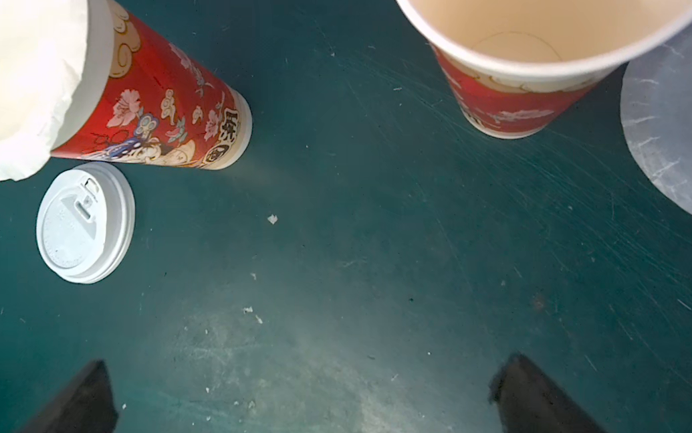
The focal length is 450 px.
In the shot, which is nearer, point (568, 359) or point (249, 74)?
point (568, 359)

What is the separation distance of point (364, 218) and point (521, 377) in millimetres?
205

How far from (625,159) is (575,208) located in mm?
36

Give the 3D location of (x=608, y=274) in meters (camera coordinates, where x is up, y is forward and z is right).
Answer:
(-0.026, 0.269, 0.139)

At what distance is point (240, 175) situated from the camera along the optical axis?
1.072 ft

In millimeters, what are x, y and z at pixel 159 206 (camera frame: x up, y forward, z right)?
(8, 342, -148)

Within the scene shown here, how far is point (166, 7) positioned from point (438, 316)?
1.011 feet

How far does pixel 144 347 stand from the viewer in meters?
0.338

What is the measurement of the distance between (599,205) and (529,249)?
0.140 feet

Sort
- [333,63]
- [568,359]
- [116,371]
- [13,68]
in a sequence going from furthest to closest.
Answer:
[116,371] → [333,63] → [568,359] → [13,68]

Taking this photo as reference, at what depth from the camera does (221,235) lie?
1.075 feet

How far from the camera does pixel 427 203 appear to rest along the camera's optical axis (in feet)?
0.961

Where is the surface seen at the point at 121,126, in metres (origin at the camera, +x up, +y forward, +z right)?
(0.040, 0.196, -0.106)

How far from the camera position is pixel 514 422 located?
10.4 centimetres

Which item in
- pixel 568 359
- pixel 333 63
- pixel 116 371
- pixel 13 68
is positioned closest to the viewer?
pixel 13 68

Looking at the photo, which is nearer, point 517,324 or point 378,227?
point 517,324

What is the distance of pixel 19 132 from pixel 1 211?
30.4 centimetres

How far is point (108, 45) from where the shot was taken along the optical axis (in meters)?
0.170

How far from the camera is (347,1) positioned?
12.27 inches

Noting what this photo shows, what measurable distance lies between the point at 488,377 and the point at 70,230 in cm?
31.2

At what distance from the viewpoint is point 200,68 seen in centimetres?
26.5

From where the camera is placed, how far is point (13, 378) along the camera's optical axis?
1.214 feet

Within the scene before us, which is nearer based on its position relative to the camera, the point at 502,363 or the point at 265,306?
the point at 502,363
